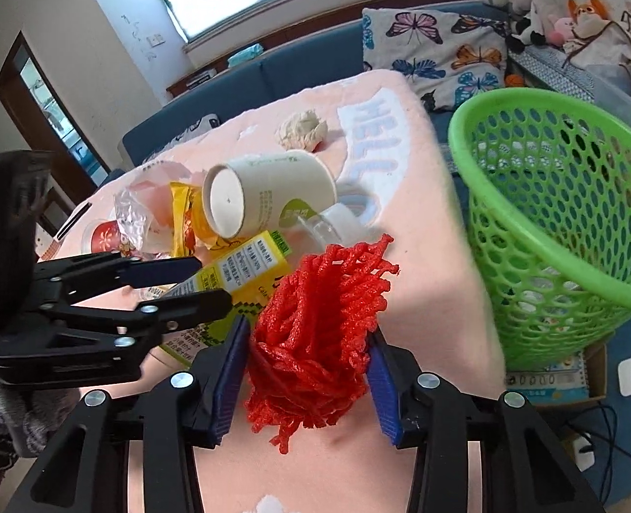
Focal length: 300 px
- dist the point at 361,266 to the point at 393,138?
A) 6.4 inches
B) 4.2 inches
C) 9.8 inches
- C)
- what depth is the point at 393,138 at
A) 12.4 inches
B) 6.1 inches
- A)
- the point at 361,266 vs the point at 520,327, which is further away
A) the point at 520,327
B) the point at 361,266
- A)
